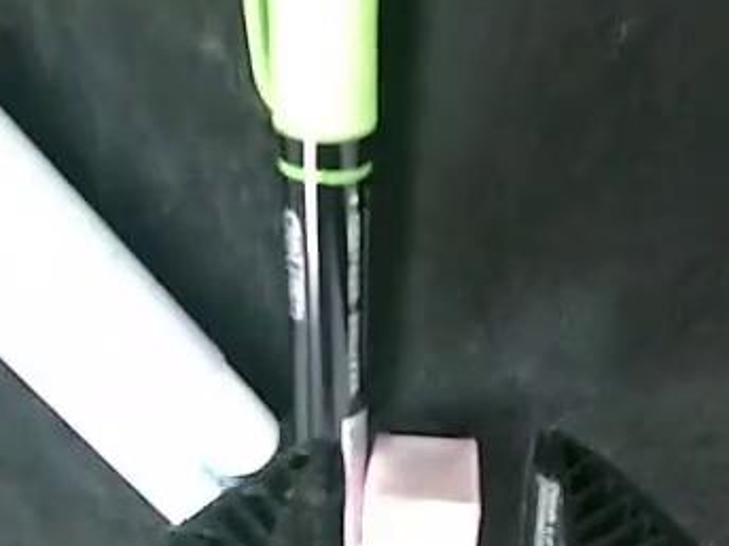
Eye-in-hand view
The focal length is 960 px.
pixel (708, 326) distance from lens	12.7 centimeters
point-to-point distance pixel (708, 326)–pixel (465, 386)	3.4 centimeters
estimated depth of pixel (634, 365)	13.1 centimeters
